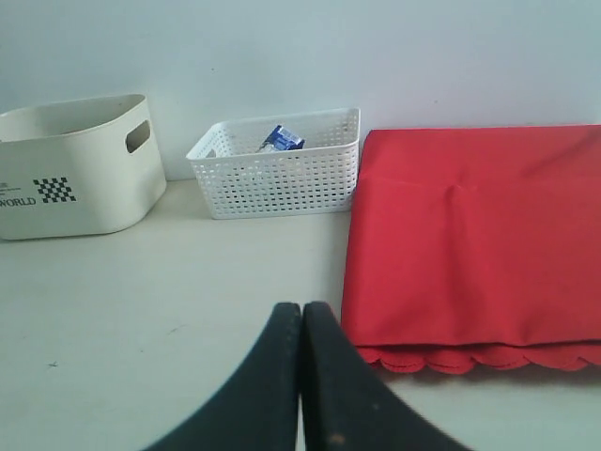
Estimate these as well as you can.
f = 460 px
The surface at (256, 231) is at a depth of 56.9 cm.
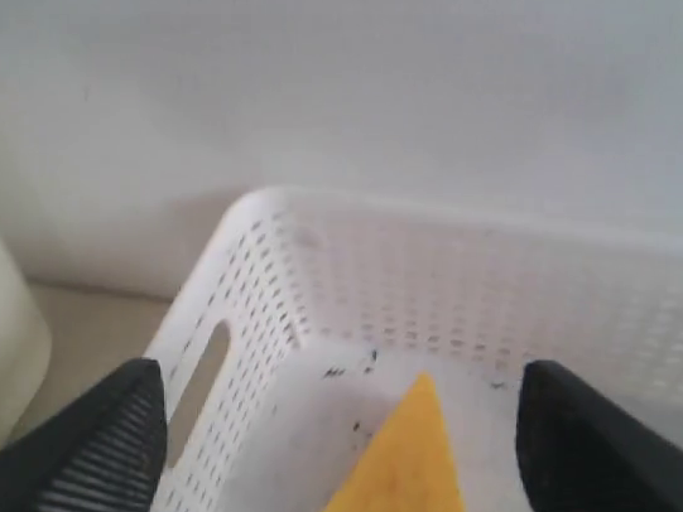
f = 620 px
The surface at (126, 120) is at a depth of 22.6 cm.
